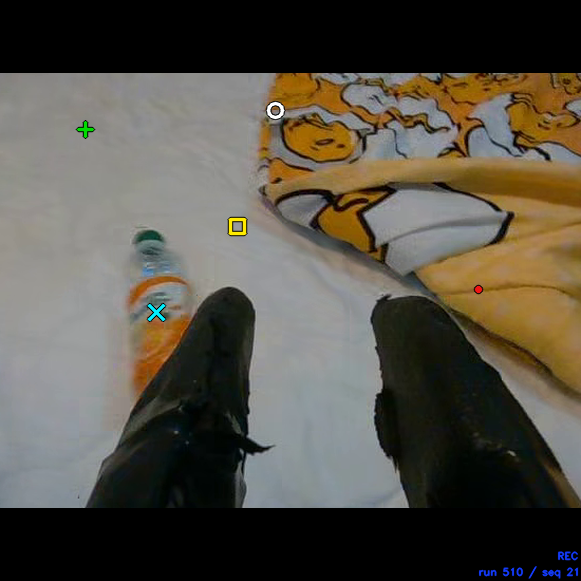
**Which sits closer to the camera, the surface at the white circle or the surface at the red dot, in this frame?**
the surface at the red dot

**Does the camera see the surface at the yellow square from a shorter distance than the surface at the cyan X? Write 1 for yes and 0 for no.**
0

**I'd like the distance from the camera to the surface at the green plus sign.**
68.4 cm

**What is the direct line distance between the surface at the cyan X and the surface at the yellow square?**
18.1 cm

